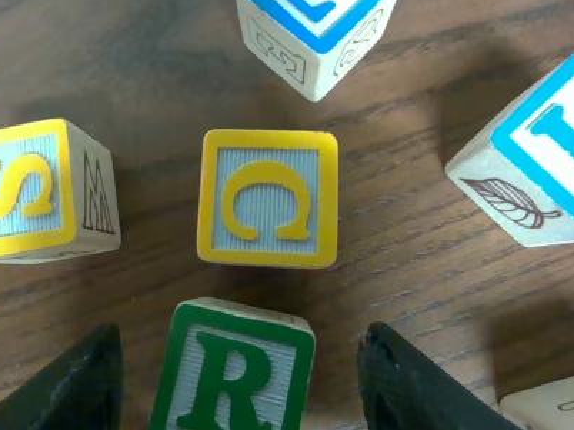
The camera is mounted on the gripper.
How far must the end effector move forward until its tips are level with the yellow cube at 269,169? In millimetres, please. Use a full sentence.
The forward distance from the fingertips along the gripper's axis to the yellow cube at 269,169 is 22 mm.

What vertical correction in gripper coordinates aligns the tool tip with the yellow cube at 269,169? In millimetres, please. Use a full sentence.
The TCP, moving up or down in the gripper's own frame to center on the yellow cube at 269,169, needs to go 31 mm up.

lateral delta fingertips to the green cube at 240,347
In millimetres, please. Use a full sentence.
The lateral shift required before the jaws line up with the green cube at 240,347 is 2 mm right.

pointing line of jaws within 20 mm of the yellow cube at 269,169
No.

